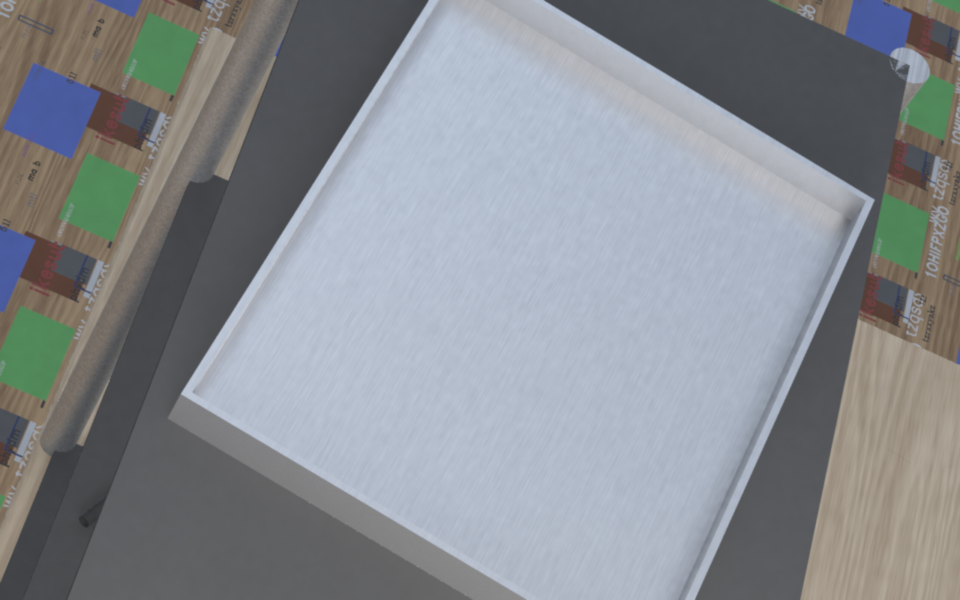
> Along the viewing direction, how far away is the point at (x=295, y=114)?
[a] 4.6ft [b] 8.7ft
a
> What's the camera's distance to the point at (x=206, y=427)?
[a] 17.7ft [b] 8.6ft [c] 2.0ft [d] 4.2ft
d
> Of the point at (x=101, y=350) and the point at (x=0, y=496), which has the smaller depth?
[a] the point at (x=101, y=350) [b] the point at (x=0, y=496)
a
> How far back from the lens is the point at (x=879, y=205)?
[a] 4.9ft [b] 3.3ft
a
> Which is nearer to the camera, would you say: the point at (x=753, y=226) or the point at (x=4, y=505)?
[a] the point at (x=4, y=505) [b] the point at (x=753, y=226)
b
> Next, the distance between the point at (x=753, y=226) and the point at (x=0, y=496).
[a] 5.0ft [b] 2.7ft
a
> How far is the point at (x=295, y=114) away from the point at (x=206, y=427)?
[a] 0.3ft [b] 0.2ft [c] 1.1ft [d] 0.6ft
d
